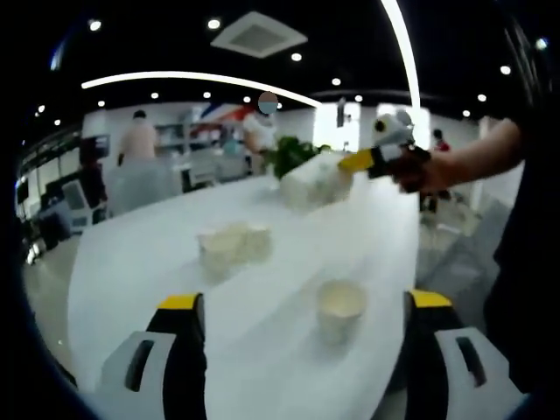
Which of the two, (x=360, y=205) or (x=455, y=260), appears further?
(x=360, y=205)

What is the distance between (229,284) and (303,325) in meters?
0.175

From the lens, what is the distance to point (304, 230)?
1.984ft

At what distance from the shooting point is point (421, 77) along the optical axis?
8.627 ft

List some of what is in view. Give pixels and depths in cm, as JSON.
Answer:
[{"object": "lone white paper cup", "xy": [341, 308], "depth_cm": 21.0}, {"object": "white table", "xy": [149, 262], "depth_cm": 37.2}, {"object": "green plant", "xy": [288, 153], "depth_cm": 78.9}]

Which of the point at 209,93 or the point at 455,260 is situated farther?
the point at 209,93

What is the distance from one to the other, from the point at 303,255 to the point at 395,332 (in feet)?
0.967

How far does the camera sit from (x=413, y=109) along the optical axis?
367.7cm

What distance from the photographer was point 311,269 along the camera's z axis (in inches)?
16.45

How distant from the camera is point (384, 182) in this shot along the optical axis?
1.525 metres

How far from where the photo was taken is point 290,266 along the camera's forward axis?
42.6 centimetres

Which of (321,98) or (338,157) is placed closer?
(338,157)

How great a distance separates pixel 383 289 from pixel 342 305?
0.187 m

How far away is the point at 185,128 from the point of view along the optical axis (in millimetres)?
3933

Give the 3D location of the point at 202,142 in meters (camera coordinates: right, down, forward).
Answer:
(-2.699, -2.042, 4.418)

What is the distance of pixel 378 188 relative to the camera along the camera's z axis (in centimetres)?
126.4

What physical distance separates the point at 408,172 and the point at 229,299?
39.5cm

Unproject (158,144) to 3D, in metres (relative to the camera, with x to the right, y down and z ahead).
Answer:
(-3.534, -1.774, 3.452)
